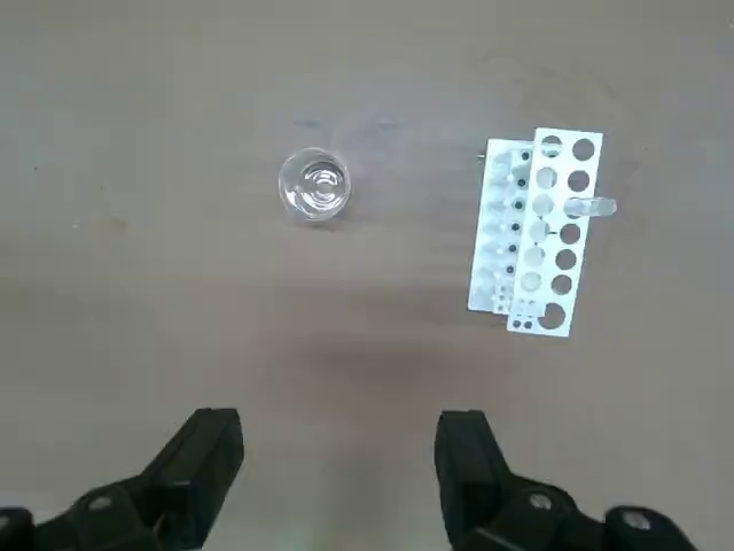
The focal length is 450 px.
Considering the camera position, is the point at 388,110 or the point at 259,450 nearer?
the point at 388,110

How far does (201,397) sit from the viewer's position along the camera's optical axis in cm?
61.9

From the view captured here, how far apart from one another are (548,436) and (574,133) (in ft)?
1.331

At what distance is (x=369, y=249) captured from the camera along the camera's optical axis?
57.9 cm

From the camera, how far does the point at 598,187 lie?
1.835 ft

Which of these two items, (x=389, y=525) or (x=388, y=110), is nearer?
(x=388, y=110)

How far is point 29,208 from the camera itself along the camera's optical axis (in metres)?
0.581

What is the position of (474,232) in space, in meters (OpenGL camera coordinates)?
(0.134, 0.062, -0.572)

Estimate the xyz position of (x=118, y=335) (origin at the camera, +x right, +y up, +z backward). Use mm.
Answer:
(-347, -76, -607)

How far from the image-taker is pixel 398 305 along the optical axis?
591mm

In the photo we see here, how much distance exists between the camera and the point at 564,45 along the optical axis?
532mm

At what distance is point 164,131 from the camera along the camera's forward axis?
0.560m

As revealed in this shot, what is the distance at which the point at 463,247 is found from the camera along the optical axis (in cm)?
57.6

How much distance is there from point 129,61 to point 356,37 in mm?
284

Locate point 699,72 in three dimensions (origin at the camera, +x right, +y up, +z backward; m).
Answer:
(0.398, 0.251, -0.533)

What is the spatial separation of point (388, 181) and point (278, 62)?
199 mm

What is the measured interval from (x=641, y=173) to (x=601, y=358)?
0.805ft

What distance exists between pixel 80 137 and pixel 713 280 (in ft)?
2.757

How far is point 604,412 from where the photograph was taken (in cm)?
60.9

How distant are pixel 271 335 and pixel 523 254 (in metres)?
0.340

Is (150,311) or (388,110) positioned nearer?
(388,110)
